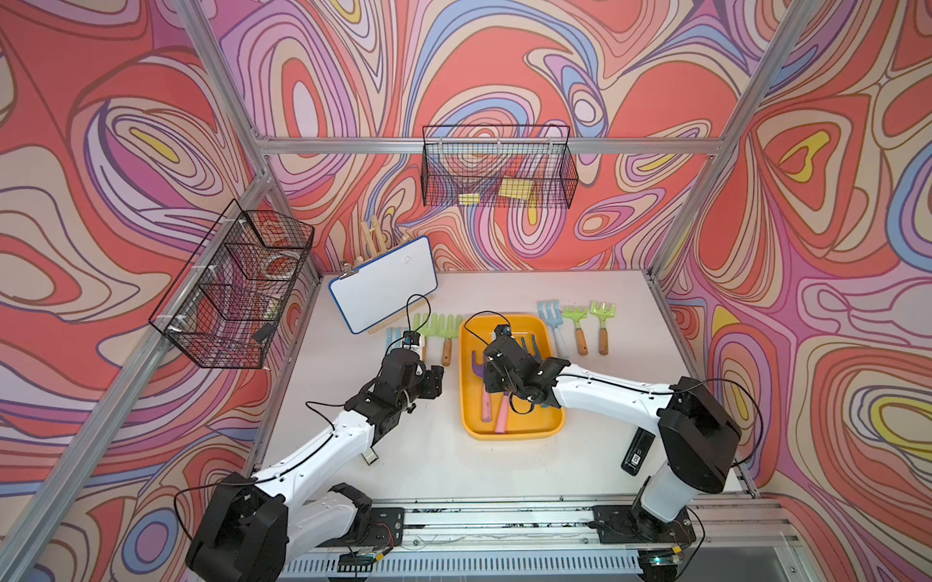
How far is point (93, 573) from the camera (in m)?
0.525
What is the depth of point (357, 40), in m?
0.766
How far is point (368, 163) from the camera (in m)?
0.971
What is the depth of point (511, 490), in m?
0.805
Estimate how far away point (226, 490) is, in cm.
42.0
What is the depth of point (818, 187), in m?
0.671
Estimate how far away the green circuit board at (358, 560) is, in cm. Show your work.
Actual size ≈ 8.7 cm
Edges: (338, 564), (378, 556)
Apparent size = √((378 − 338)² + (564 − 556)²) = 41 px
Focal length ≈ 360 px
Distance = focal length × actual size / apparent size = 360 × 8.7 / 41 = 76.4 cm
